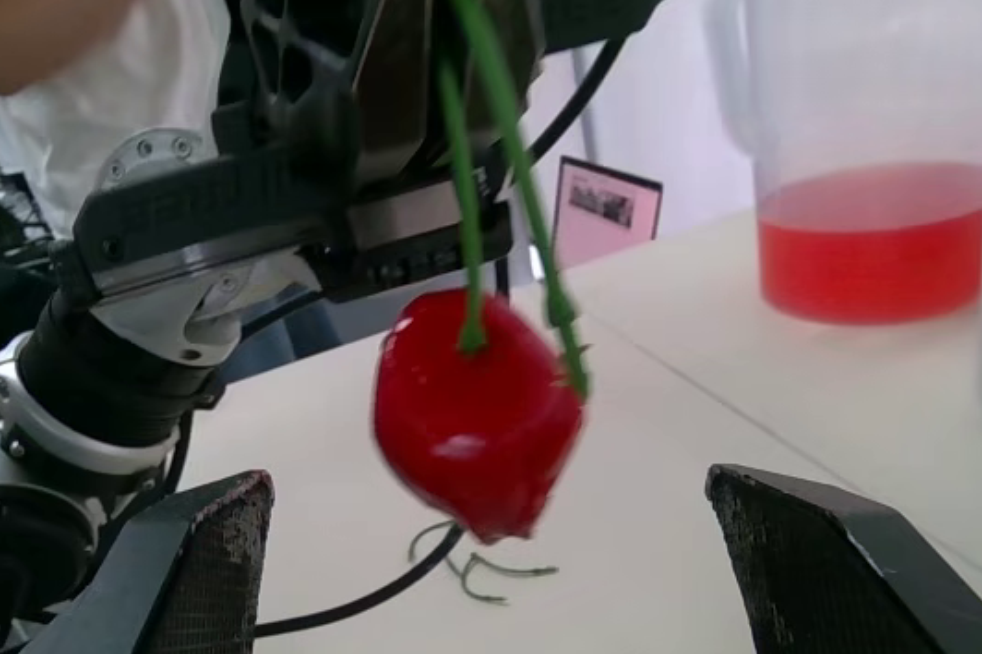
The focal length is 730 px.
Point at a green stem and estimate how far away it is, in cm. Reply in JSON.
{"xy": [473, 339], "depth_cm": 9.0}
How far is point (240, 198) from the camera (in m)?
0.12
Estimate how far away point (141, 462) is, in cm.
25.0
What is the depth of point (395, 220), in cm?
11.9
